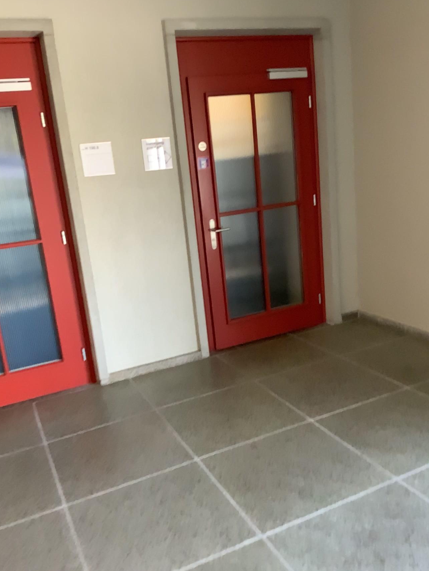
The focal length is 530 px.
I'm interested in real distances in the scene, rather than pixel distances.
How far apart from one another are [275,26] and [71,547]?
3677 millimetres

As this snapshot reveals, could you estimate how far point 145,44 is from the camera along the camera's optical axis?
11.9 feet

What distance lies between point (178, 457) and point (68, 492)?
0.58 m

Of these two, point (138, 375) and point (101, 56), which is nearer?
point (101, 56)

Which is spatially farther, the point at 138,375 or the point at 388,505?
the point at 138,375

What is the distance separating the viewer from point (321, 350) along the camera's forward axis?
413 cm

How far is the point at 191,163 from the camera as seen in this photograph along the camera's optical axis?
3.94 meters

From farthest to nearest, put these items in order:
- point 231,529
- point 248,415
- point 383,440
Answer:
1. point 248,415
2. point 383,440
3. point 231,529

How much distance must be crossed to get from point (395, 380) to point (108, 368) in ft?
6.56

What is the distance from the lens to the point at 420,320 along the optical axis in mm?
4072

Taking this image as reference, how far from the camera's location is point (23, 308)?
3.65m

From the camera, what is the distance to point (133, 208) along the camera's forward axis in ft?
12.4

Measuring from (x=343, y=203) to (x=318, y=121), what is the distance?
73 cm

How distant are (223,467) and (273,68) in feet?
9.84

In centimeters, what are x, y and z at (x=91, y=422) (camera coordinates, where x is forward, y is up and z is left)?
(328, -85, 76)

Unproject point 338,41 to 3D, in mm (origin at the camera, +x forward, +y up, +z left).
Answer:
(4236, 1943, -985)

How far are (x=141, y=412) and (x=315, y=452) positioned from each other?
1.16 meters

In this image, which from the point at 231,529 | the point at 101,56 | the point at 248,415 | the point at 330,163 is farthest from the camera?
the point at 330,163

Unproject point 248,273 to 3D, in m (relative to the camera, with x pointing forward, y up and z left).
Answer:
(4.66, 0.11, -0.30)

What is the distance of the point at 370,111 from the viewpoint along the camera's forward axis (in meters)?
4.19

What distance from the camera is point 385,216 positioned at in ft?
14.0

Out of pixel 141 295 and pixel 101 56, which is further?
pixel 141 295

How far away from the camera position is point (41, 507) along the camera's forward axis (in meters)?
2.50
